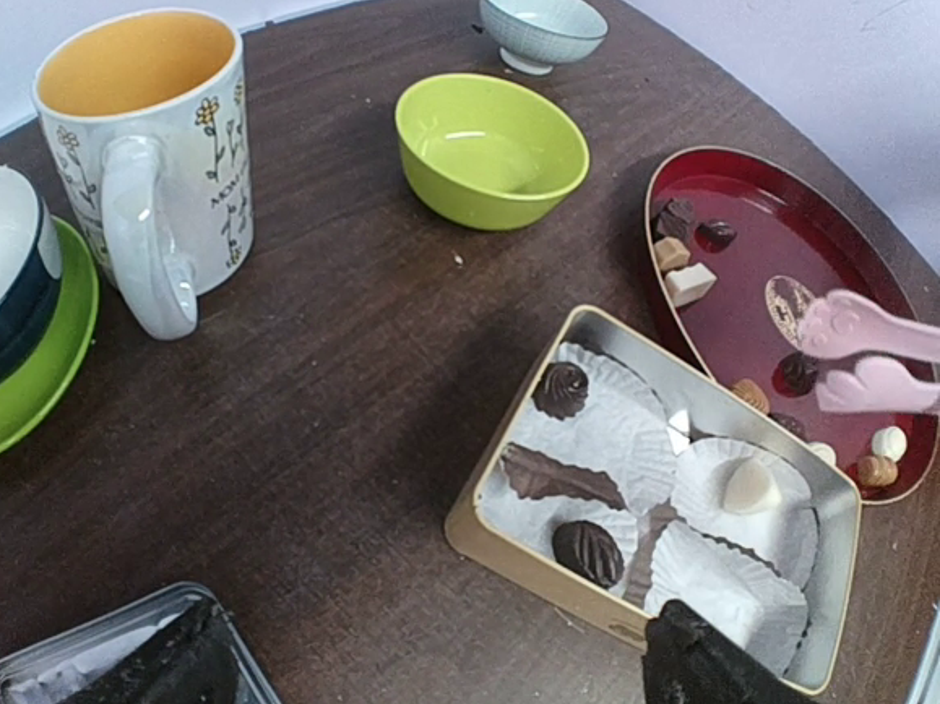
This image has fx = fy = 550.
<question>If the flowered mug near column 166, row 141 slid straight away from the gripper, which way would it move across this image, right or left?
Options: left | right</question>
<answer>left</answer>
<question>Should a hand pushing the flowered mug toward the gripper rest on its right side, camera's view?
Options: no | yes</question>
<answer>no</answer>
